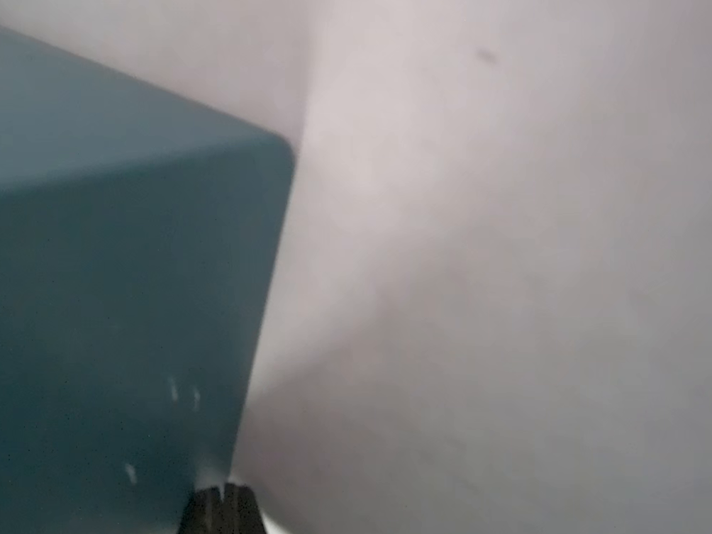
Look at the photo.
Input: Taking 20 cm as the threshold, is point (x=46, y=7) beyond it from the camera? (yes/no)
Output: No
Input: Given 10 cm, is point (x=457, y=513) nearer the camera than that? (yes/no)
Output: Yes
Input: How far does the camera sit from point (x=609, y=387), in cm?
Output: ~5.9 cm
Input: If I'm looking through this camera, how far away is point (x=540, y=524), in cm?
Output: ~6.7 cm
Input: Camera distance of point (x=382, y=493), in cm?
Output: ~7.9 cm
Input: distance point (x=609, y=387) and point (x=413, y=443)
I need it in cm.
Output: ~2.6 cm
